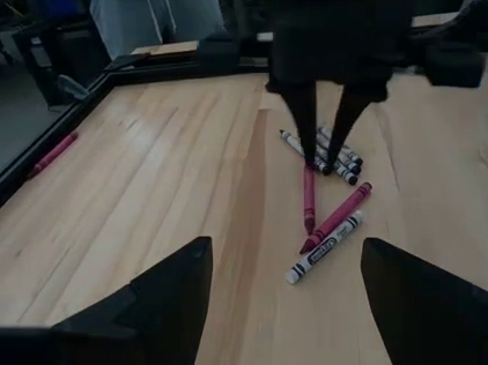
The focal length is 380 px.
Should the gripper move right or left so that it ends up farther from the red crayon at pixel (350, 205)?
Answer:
left
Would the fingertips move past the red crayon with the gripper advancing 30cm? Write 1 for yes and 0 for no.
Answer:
1
